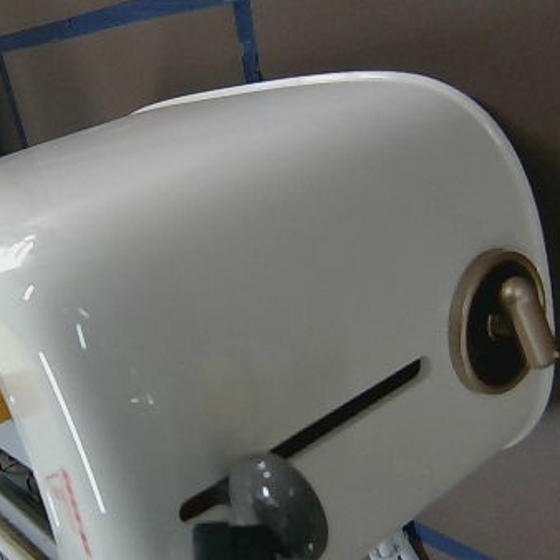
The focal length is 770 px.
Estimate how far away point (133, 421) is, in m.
0.16
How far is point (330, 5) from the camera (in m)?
0.27
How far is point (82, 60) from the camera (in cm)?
41.8
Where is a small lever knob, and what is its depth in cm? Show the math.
Location: (519, 295)
Edges: (510, 279), (549, 365)
Apparent size = √((549 − 510)² + (365 − 279)²) = 94 px
Physical size ≈ 2.5 cm
Depth = focal length × physical size ÷ apparent size = 770 × 2.5 ÷ 94 = 20.5 cm
